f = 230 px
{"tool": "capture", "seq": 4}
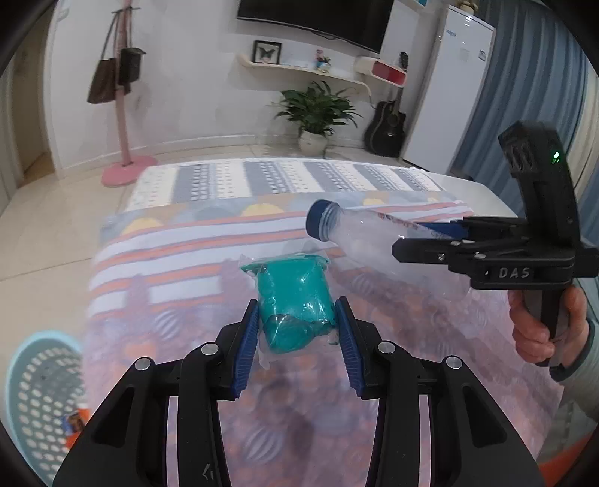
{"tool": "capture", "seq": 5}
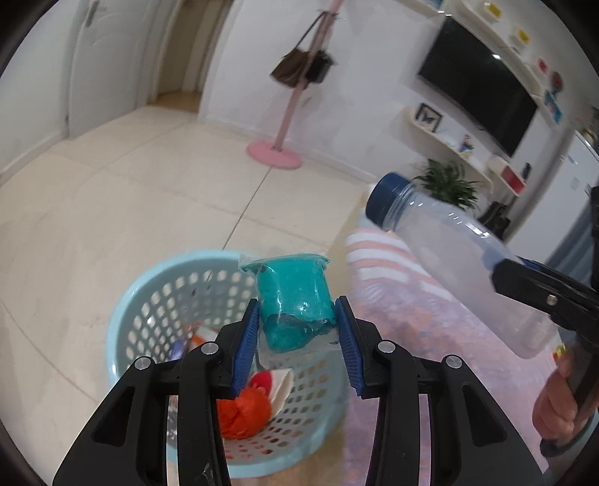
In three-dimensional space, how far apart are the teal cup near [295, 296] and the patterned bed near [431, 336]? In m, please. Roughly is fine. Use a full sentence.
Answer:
distance from the teal cup near [295, 296] to the patterned bed near [431, 336] is roughly 0.20 m
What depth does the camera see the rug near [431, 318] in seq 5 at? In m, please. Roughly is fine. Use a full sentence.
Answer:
The range from the camera to the rug near [431, 318] in seq 5 is 0.24 m.
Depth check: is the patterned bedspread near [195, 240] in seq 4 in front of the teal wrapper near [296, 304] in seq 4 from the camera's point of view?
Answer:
nope
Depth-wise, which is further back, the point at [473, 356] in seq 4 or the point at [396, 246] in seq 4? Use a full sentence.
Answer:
From the camera's viewpoint, the farther of the point at [473, 356] in seq 4 and the point at [396, 246] in seq 4 is the point at [473, 356] in seq 4.
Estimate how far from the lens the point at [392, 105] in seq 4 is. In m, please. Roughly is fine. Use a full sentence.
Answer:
Along the camera's viewing axis, the point at [392, 105] in seq 4 is 1.60 m out.
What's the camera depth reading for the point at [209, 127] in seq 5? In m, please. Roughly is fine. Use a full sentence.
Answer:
The range from the camera to the point at [209, 127] in seq 5 is 1.48 m.
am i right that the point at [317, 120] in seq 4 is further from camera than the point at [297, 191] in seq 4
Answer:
yep
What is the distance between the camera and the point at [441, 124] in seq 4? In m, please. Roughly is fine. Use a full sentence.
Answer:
Measured from the camera, the point at [441, 124] in seq 4 is 1.47 m away.
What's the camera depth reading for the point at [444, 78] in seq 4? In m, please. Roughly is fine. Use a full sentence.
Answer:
The z-distance from the camera to the point at [444, 78] in seq 4 is 1.21 m.
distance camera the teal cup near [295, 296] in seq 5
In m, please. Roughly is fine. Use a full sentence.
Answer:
The scene depth at the teal cup near [295, 296] in seq 5 is 0.10 m.
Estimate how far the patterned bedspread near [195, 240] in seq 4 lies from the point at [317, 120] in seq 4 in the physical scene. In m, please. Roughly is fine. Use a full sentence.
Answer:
The segment joining the point at [317, 120] in seq 4 and the patterned bedspread near [195, 240] in seq 4 has a length of 1.27 m.
